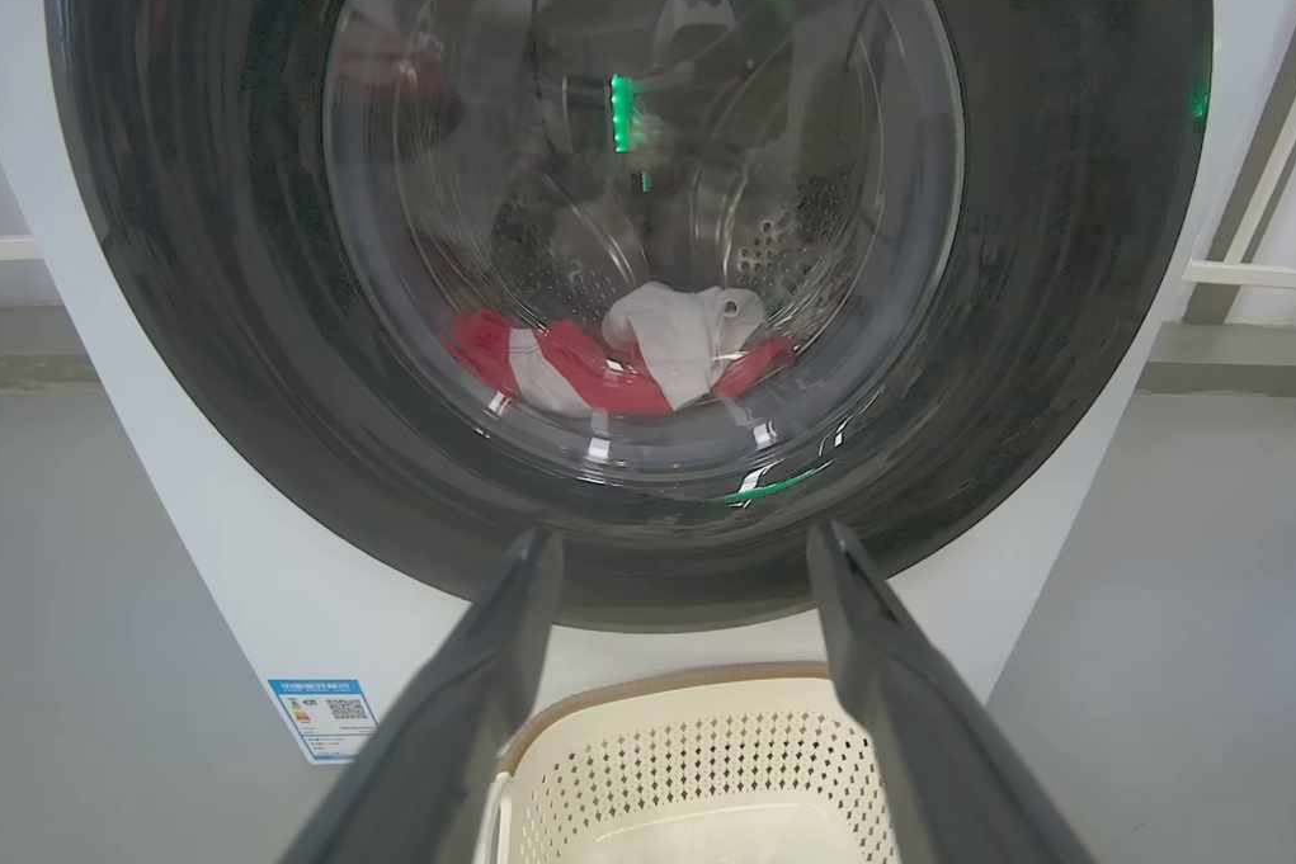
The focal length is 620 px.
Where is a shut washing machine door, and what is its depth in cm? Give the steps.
Position in the image: (210, 373)
Opposite edges: (133, 310), (1146, 310)
Size in the image = 1146 - 133 = 1013 px
Physical size ≈ 45.5 cm
Depth = focal length · physical size / size in the image = 620 · 45.5 / 1013 = 27.8 cm
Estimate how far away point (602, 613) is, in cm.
36.9
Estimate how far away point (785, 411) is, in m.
0.381
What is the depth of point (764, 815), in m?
0.486
